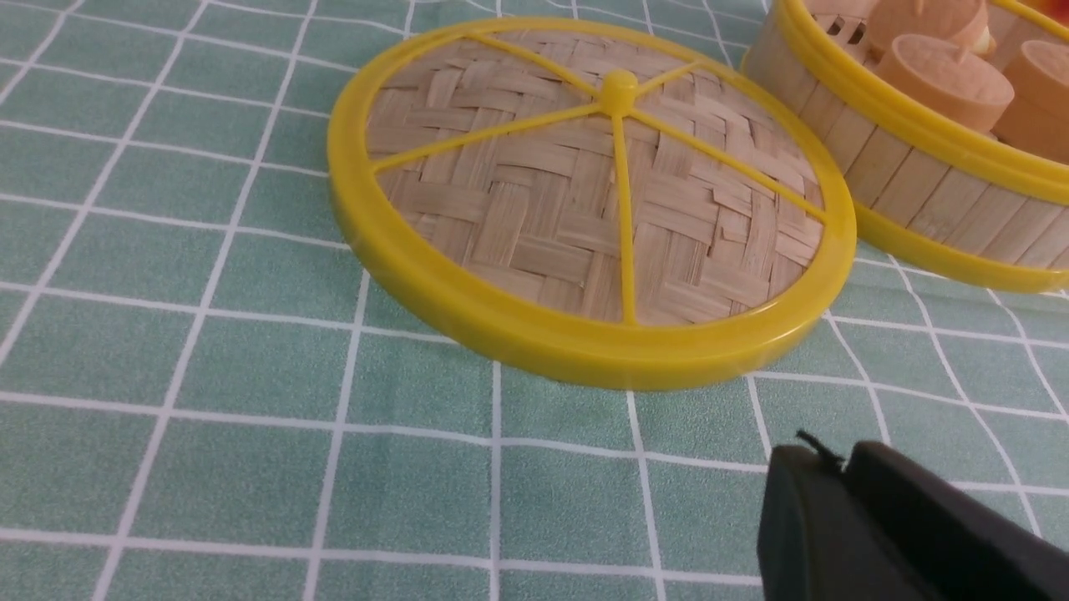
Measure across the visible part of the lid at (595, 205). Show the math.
Physical size ≈ 20.5 cm
Edge pixels: (328, 125), (845, 280)
Size in pixels = √((845 - 328)² + (280 - 125)²) = 540 px
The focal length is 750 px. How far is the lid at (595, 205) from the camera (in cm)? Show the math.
Distance = focal length × physical size / size in pixels = 750 × 20.5 / 540 = 28.5 cm
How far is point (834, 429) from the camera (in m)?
0.269
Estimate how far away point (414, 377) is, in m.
0.237
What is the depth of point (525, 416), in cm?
23.8
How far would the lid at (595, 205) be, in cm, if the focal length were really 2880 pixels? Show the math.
Distance = focal length × physical size / size in pixels = 2880 × 20.5 / 540 = 109.3 cm
